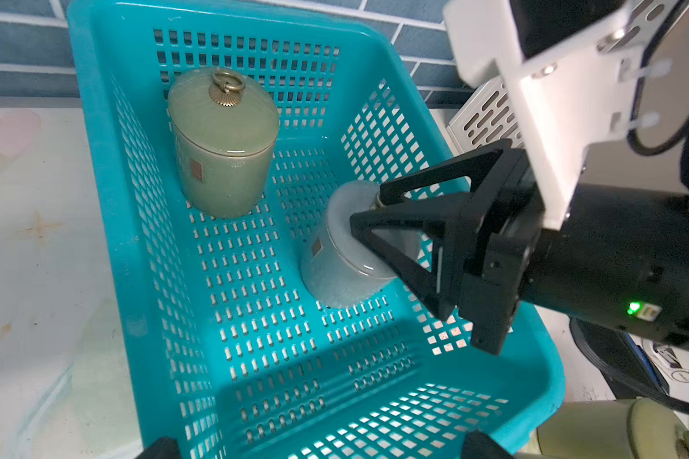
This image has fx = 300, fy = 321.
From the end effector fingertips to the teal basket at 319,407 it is 16.9cm.
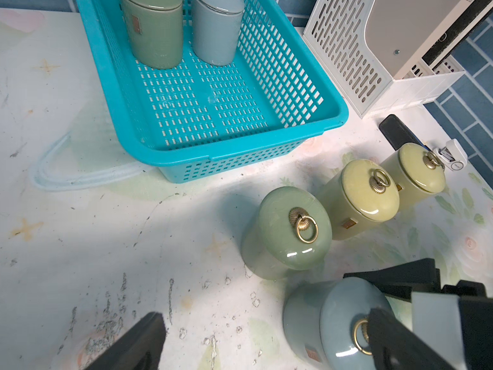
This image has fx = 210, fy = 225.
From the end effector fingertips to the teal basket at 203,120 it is 30.2cm.
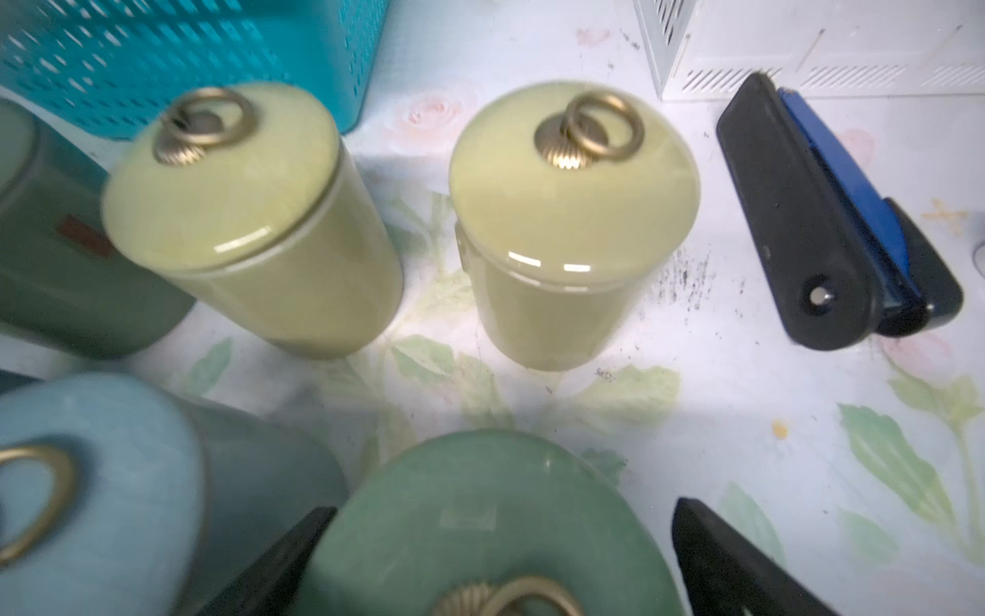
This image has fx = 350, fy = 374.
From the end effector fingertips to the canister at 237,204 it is 12.0cm.
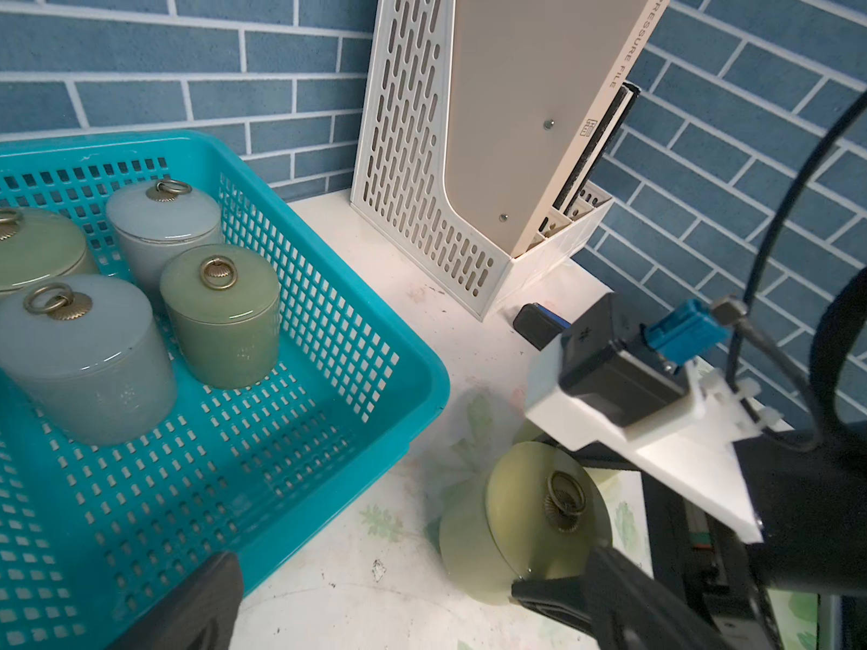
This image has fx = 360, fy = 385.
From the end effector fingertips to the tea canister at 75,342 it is 23.3cm.
